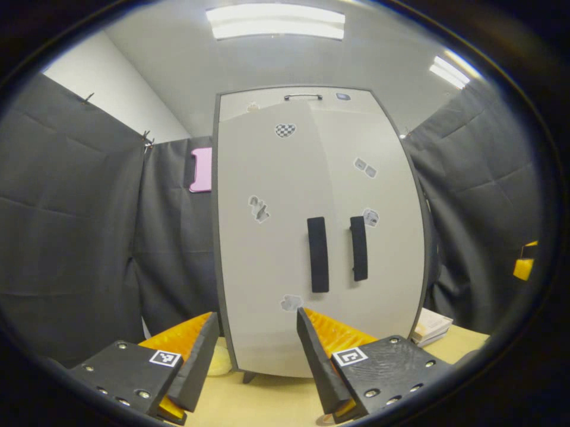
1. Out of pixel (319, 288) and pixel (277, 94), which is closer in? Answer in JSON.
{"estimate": "pixel (319, 288)"}
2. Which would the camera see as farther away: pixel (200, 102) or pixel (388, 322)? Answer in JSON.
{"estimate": "pixel (200, 102)"}
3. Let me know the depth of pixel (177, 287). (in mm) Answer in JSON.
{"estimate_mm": 917}
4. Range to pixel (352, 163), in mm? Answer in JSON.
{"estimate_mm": 432}
